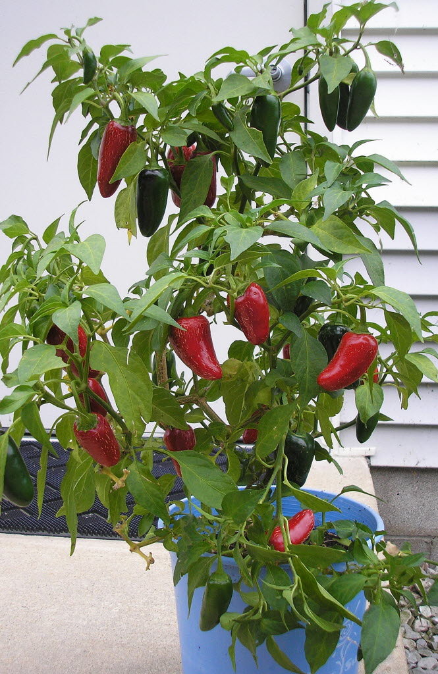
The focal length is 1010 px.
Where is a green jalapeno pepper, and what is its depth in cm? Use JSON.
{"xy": [151, 199], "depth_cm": 99.5}
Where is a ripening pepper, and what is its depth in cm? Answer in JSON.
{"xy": [112, 155], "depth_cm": 99.0}
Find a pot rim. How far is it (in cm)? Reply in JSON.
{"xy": [320, 494], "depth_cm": 122.9}
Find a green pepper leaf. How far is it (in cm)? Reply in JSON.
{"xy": [126, 381], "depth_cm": 90.5}
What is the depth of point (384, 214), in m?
0.964
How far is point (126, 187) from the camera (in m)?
1.051
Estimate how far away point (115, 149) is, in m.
0.987
